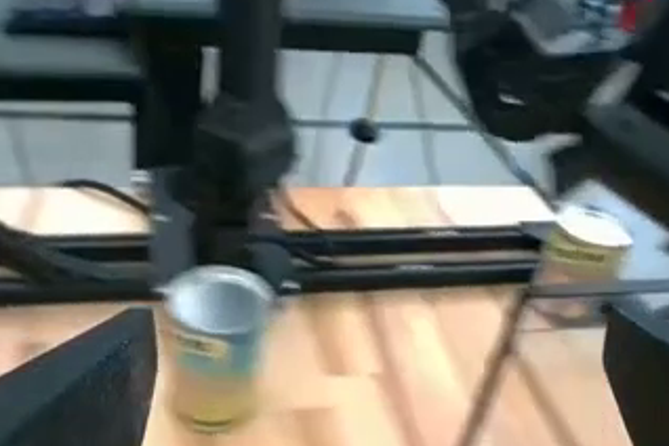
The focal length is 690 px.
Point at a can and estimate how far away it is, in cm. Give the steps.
Location: (217, 297)
Endpoints: (197, 430), (225, 268)
Size in pixels = √((225 − 197)² + (430 − 268)²) = 164 px
Real size ≈ 11.5 cm
Distance from the camera = focal length × real size ÷ size in pixels = 690 × 11.5 ÷ 164 = 48.4 cm
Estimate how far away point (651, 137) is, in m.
0.328
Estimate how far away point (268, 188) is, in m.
0.555
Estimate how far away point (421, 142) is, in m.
2.683
